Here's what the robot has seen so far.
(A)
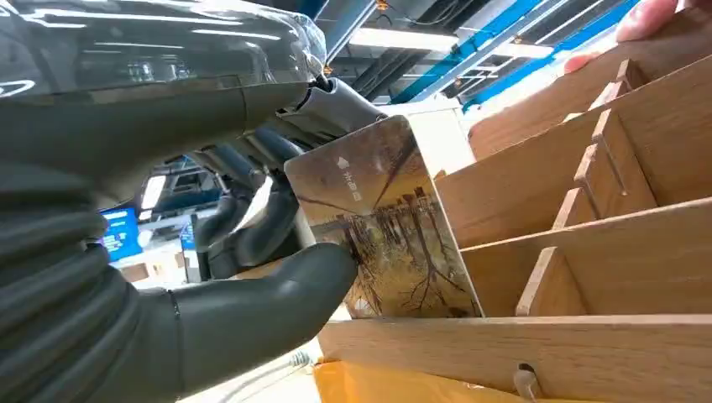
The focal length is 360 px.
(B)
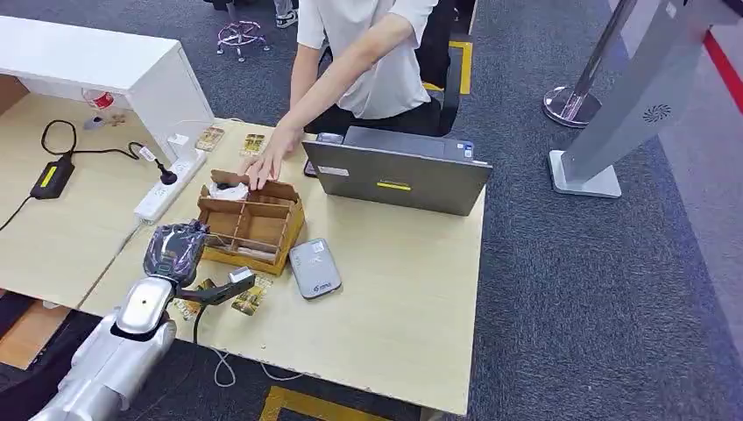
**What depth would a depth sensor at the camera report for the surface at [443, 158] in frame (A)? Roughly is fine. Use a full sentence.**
The distance between the camera and the surface at [443, 158] in frame (A) comes out to 52 cm.

